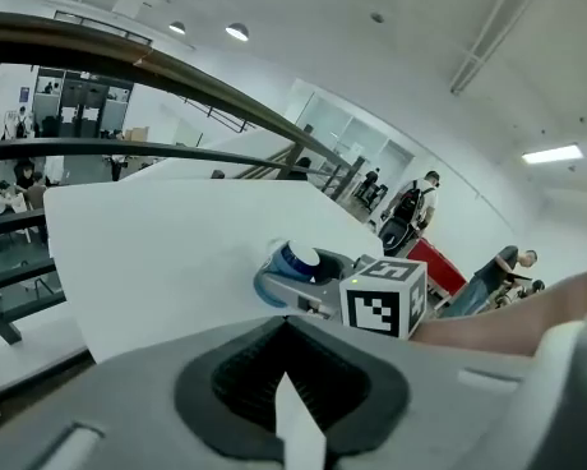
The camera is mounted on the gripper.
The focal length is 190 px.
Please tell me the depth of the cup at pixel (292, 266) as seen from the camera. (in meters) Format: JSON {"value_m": 0.27}
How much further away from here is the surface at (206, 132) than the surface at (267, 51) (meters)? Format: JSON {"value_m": 0.92}
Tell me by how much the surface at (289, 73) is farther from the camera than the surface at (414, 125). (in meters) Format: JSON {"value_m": 0.50}
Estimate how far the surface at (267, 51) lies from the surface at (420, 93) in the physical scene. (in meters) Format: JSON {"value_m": 3.56}
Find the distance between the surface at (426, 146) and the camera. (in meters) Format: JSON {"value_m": 3.21}
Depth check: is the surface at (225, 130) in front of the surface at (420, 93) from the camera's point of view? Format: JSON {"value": false}
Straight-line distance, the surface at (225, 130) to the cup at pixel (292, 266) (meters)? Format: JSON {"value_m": 5.06}
